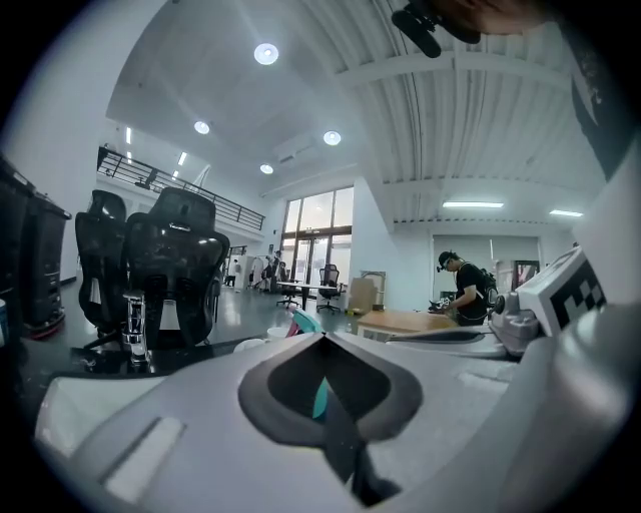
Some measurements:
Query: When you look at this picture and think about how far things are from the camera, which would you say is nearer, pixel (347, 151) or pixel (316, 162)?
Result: pixel (347, 151)
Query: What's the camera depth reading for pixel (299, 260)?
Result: roughly 5.74 m
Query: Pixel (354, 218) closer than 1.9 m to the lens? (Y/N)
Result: N
